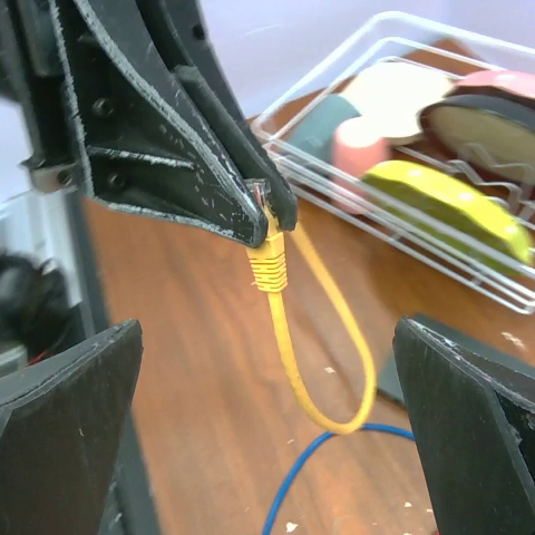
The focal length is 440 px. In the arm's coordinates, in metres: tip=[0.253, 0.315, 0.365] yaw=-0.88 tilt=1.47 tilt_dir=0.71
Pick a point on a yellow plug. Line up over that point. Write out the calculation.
Yellow plug: pixel (269, 264)
Where the gripper would land: (326, 483)
Offset right in the picture ≈ 0.001 m
Offset up in the picture ≈ 0.028 m
Picture right, in the arm's axes = (cos(yaw), sin(yaw)) = (cos(-0.88), sin(-0.88)) = (0.637, -0.771)
Picture up, in the arm's axes = (-sin(yaw), cos(yaw)) = (0.771, 0.637)
Move = offset right × picture right + offset up × picture up = 0.001 × (0.637, -0.771) + 0.028 × (0.771, 0.637) = (0.022, 0.017) m
New position = tip + move = (0.253, 0.315) + (0.022, 0.017) = (0.275, 0.332) m
Length of the move = √(0.022² + 0.017²) = 0.028 m
Lined up before the move (within 0.02 m)? 0.028 ≥ 0.02, so no
